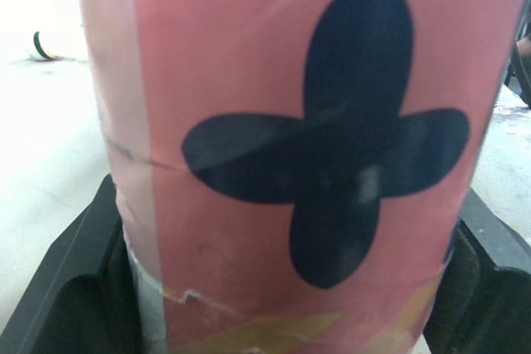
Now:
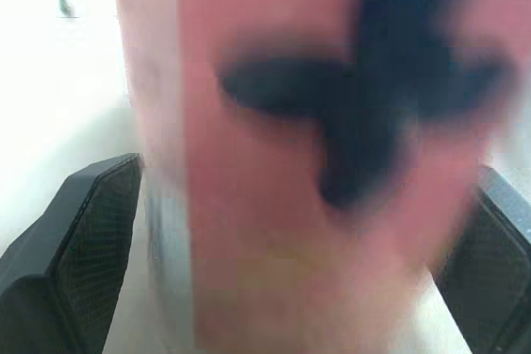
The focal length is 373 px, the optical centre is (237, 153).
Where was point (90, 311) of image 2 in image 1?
on the gripper
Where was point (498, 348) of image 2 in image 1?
on the gripper
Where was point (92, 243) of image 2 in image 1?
on the gripper
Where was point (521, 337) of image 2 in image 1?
on the gripper
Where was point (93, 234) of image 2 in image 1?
on the gripper
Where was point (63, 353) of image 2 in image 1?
on the gripper
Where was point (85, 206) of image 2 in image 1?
on the gripper
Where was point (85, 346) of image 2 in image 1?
on the gripper
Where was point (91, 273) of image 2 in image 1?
on the gripper
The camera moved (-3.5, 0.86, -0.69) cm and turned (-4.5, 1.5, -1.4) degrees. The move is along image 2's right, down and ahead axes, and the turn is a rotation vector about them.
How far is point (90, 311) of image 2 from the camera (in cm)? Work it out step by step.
Match in image 1: it moves with the camera, so can't triangulate
Depth ≈ 6.6 cm
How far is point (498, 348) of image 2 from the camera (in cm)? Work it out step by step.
Match in image 1: it moves with the camera, so can't triangulate
Depth ≈ 6.5 cm
